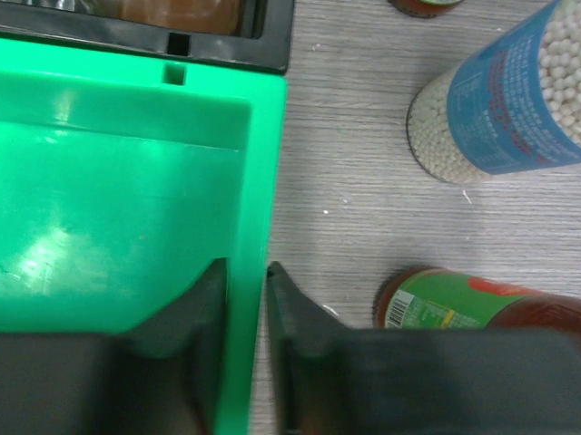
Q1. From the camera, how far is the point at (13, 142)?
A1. 16.8 centimetres

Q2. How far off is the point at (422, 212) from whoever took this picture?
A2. 21.5 centimetres

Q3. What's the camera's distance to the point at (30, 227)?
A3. 17.1 centimetres

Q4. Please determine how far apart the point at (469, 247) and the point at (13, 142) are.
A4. 23.4 centimetres

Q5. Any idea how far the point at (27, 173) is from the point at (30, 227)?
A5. 2.5 centimetres

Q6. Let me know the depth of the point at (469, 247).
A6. 21.9 centimetres

